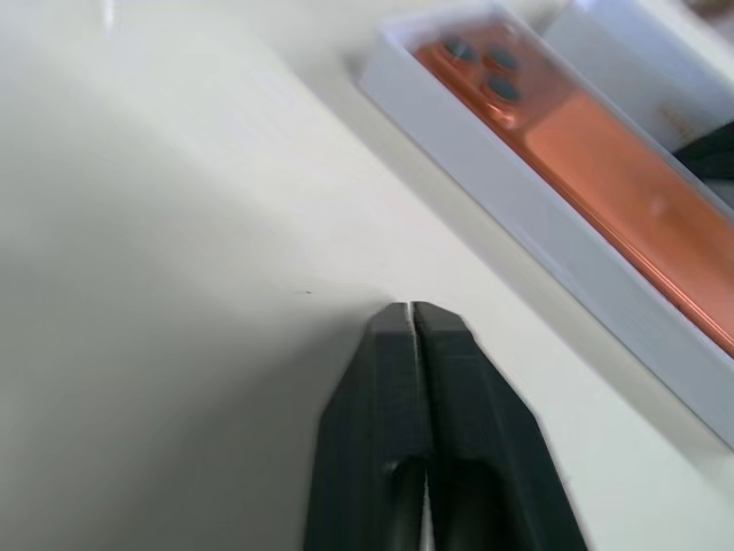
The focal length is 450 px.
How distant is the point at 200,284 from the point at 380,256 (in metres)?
0.044

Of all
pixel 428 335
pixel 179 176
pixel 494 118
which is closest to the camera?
pixel 428 335

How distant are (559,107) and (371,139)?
0.064m

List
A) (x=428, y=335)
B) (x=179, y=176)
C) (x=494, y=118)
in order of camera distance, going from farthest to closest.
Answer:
(x=494, y=118), (x=179, y=176), (x=428, y=335)

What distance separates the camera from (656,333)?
0.126 m

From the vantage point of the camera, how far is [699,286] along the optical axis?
0.126 m

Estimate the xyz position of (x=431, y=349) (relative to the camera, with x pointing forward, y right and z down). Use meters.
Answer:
(0.074, 0.010, 0.012)

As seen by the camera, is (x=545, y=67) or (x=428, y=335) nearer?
(x=428, y=335)

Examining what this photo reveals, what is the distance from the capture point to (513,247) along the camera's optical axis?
0.137 metres

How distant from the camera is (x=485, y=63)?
14.6 centimetres

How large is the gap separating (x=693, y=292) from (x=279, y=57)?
138 mm

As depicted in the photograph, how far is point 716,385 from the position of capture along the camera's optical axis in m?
0.123

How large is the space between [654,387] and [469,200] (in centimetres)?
7.7

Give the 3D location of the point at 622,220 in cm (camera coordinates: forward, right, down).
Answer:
(12.9, 7.3, -1.6)

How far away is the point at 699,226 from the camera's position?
0.147m

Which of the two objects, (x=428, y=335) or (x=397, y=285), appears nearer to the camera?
(x=428, y=335)

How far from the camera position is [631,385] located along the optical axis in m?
0.127

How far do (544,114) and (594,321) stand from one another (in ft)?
0.216

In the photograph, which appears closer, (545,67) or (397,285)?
(397,285)

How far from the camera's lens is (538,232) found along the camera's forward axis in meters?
0.133

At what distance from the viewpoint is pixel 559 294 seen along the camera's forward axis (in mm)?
135

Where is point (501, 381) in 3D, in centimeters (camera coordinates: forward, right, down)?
(6.9, 2.0, 1.6)

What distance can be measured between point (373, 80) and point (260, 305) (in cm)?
8.6
